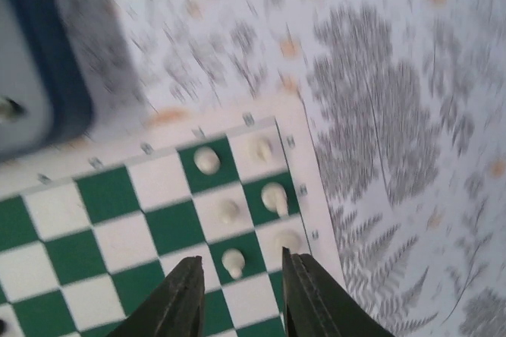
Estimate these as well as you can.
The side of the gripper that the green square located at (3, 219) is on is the left.
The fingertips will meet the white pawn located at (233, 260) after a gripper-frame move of 1.2 centimeters left, 10.1 centimeters down and 11.4 centimeters forward.
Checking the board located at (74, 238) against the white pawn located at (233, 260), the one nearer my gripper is the white pawn.
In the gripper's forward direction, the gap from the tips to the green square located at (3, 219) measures 10.8 centimeters.
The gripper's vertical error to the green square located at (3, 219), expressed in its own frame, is 6.4 centimeters down.
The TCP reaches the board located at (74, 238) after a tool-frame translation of 12.5 centimeters left, 8.0 centimeters down and 10.9 centimeters forward.
